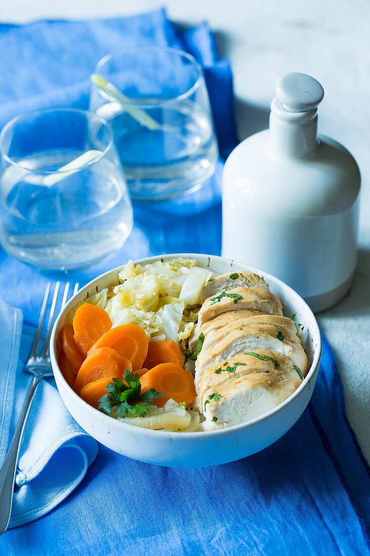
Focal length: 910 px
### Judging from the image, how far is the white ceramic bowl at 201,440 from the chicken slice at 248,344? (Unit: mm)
72 mm

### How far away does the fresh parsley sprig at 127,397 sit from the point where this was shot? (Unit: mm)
557 mm

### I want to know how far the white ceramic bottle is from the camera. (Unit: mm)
661 mm

